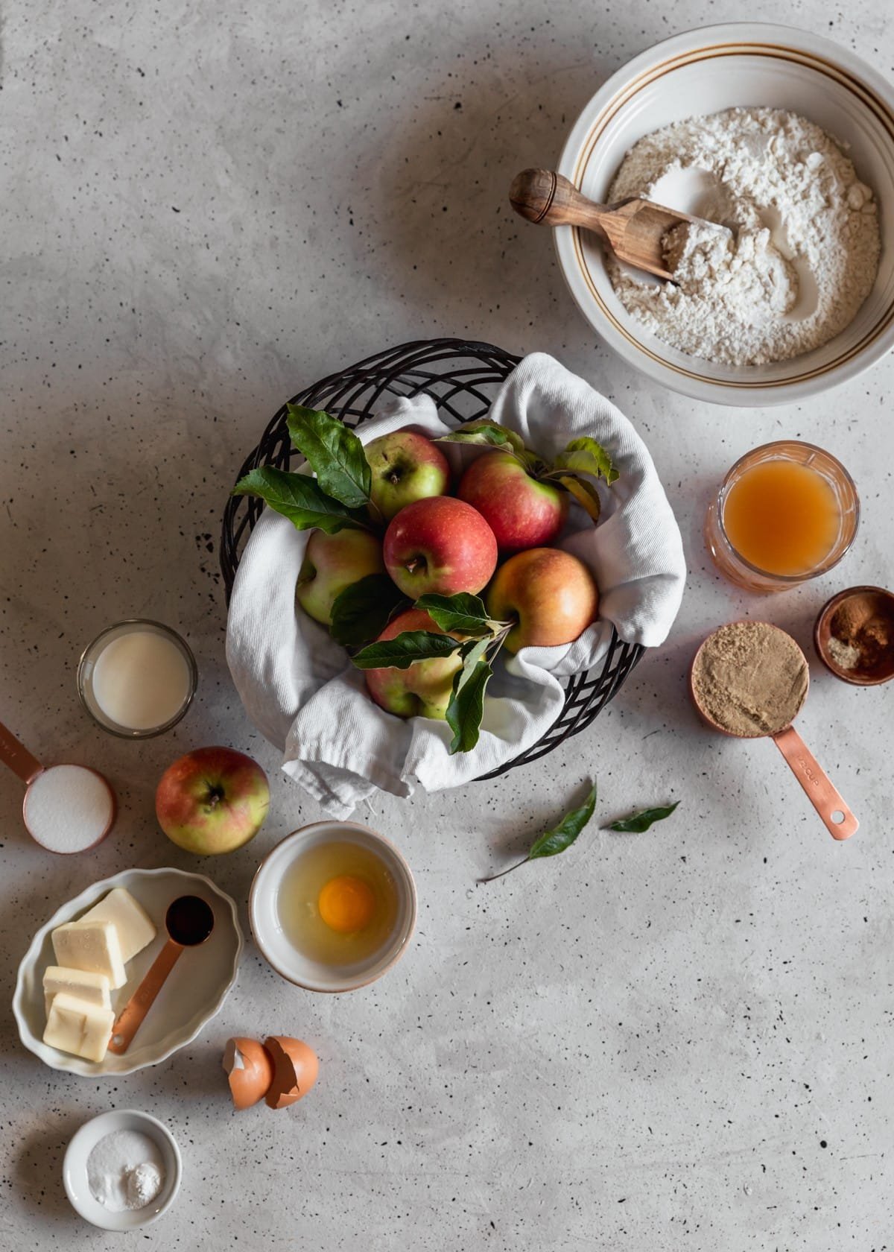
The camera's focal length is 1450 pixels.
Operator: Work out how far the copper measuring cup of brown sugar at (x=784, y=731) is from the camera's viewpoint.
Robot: about 96.3 centimetres
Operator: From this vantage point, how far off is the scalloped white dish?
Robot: about 97.8 centimetres
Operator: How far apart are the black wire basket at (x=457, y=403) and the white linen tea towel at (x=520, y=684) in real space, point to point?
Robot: about 22.7 centimetres
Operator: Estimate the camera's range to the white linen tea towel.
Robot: about 84.2 centimetres
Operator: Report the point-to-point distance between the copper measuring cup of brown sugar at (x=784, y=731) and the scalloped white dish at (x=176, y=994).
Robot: about 44.3 centimetres
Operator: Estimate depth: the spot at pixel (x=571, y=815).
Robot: about 98.5 centimetres
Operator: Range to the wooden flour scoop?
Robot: about 90.6 centimetres
